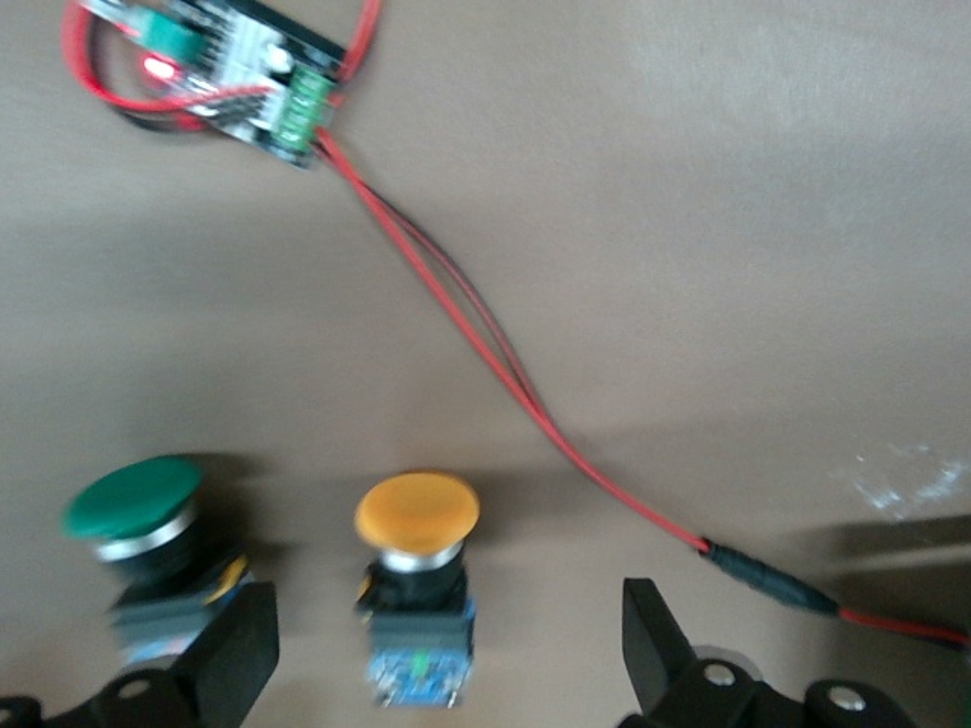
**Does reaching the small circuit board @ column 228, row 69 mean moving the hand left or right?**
Should be left.

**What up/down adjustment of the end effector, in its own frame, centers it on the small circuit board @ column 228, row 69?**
Target offset 143 mm up.

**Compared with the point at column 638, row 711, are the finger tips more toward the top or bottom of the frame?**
The finger tips are nearer the top of the frame than the point at column 638, row 711.

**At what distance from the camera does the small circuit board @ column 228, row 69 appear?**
156 mm from the camera.

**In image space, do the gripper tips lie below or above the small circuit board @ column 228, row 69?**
In the photo, the gripper tips are below the small circuit board @ column 228, row 69.

